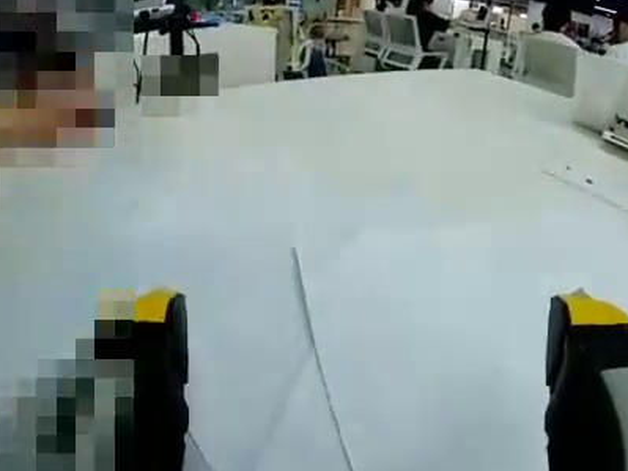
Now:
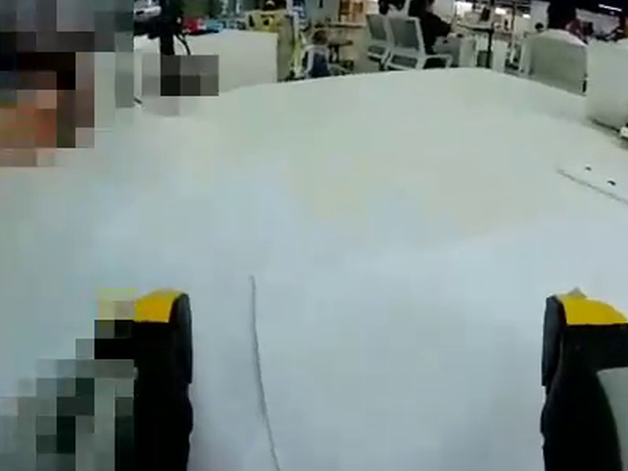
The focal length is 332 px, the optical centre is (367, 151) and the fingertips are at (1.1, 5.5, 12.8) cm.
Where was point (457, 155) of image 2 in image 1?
[452, 153]
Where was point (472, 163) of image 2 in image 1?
[466, 160]
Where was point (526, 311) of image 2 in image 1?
[518, 308]
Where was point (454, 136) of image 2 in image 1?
[449, 136]
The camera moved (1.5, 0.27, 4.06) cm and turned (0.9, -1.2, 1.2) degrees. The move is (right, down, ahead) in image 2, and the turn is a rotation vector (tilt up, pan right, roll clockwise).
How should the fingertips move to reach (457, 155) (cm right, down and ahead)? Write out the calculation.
Match in image 1: (452, 153)
Lens distortion: small
Without the rotation = (452, 153) rotated by (-0.9, 1.2, -1.2) degrees = (460, 156)
Disparity in x = 460 - 457 = 3 px, too small to triangulate
Depth by eye ≈ 31.0 cm
Right of the camera ≈ 8.6 cm
Down from the camera ≈ 0.4 cm
Offset = (right, down, depth) - fingertips = (8.6, 0.4, 31.0) - (1.1, 5.5, 12.8) = (7.5, -5.1, 18.2) cm
If I closed now, would that point be between the fingertips? no
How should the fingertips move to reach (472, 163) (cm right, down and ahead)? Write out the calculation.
Match in image 1: (466, 160)
Lens distortion: small
Without the rotation = (466, 160) rotated by (-0.9, 1.2, -1.2) degrees = (474, 163)
Disparity in x = 474 - 472 = 2 px, too small to triangulate
Depth by eye ≈ 29.5 cm
Right of the camera ≈ 9.7 cm
Down from the camera ≈ 1.1 cm
Offset = (right, down, depth) - fingertips = (9.7, 1.1, 29.5) - (1.1, 5.5, 12.8) = (8.6, -4.4, 16.7) cm
If I closed now, would that point be between the fingertips? no
